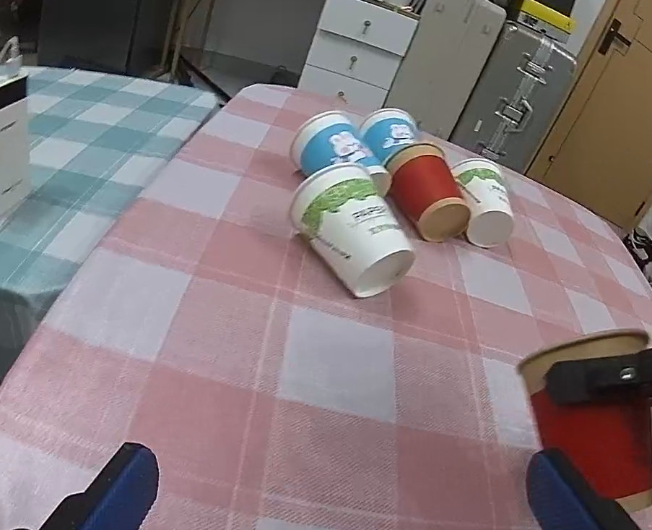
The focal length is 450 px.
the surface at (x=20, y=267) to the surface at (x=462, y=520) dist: 18.9 in
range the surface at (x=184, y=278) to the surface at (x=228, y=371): 3.4 in
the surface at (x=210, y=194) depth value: 16.3 in
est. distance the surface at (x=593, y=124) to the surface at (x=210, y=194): 118.3 in
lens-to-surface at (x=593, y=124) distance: 99.9 in
